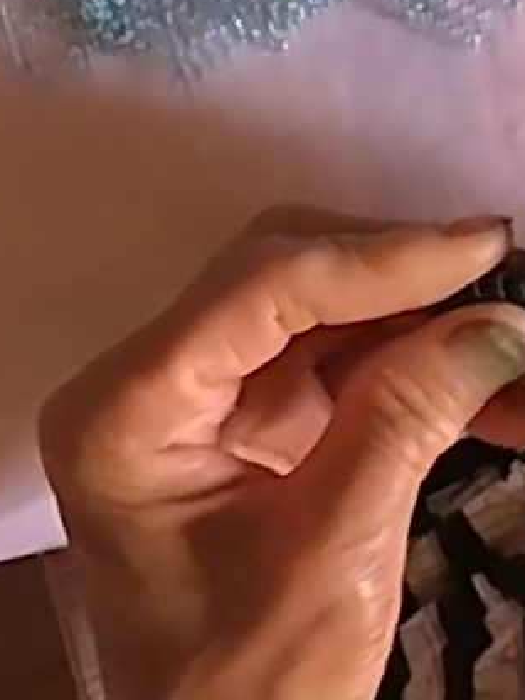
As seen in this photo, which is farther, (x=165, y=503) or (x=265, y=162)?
(x=265, y=162)

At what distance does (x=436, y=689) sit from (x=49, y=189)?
17.6 centimetres

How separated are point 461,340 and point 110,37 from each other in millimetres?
139

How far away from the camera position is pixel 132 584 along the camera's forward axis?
0.693 feet

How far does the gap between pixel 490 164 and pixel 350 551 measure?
12.6cm

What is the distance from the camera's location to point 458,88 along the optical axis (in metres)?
0.29

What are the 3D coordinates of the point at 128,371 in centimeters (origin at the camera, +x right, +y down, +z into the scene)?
(-2.3, 0.3, 21.4)

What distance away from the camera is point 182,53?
0.970ft

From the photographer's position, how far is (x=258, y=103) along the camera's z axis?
0.968 feet

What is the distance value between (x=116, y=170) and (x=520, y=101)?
10.4 centimetres

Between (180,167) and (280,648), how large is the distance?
0.14 metres

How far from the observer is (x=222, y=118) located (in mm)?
296

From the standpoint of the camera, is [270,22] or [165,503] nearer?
[165,503]

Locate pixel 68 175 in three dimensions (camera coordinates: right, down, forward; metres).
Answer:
(-0.049, -0.044, 0.302)

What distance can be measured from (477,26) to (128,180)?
9.8 centimetres

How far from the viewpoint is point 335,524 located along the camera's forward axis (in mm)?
204

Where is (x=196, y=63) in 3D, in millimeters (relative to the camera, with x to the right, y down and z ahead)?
(-17, -73, 296)

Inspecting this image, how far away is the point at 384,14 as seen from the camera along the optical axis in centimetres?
29.3

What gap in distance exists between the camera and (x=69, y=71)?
0.30 metres

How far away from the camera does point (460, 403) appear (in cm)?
21.1
